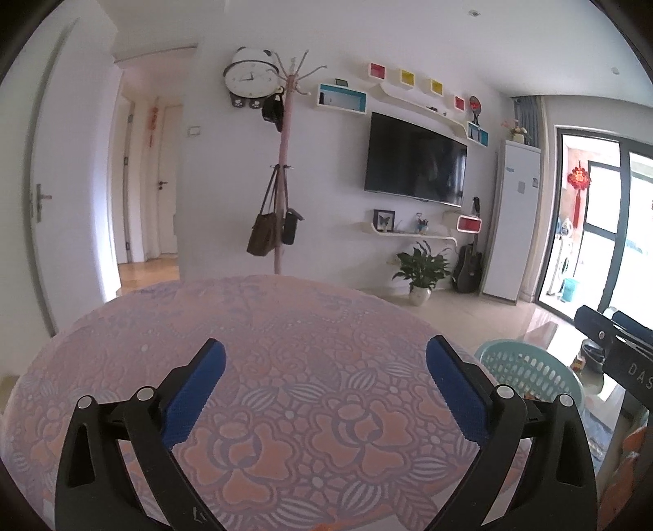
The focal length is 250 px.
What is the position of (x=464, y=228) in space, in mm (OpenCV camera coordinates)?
(1293, -391, 2088)

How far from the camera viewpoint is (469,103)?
1.804m

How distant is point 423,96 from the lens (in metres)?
1.664

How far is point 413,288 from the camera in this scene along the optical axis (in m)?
2.020

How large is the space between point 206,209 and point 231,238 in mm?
264

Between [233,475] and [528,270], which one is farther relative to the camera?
[528,270]

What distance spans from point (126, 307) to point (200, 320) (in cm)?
13.9

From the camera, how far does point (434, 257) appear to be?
2.074 meters

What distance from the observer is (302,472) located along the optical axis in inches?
5.22

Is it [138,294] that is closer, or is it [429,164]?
[138,294]

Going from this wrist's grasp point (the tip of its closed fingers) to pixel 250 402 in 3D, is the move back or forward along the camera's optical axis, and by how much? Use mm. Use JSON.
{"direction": "forward", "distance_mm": 59}

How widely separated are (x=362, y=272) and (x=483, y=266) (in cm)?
145.2

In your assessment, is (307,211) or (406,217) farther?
(406,217)

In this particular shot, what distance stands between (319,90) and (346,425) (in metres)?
1.840

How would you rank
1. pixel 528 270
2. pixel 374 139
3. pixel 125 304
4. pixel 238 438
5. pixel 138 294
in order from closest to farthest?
1. pixel 238 438
2. pixel 125 304
3. pixel 138 294
4. pixel 374 139
5. pixel 528 270

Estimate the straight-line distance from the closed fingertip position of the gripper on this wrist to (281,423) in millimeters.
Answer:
104

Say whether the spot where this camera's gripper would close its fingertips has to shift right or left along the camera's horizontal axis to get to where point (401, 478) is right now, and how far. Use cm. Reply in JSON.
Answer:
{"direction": "right", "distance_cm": 5.3}

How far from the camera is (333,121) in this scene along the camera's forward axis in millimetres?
1556

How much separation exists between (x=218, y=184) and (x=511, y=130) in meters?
2.907

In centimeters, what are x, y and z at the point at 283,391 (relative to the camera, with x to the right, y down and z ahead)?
(-3.9, 11.0, 20.8)

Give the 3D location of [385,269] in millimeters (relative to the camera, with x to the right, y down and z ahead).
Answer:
(495, -7, 2089)

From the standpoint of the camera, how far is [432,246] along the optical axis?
7.125 feet

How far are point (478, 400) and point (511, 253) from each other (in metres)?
2.756

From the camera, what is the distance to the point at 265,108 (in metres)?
1.274

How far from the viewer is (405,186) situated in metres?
1.847

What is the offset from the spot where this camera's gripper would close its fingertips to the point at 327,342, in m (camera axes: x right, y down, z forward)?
(0.002, 0.048, 0.154)

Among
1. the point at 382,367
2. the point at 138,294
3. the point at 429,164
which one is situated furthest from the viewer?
the point at 429,164
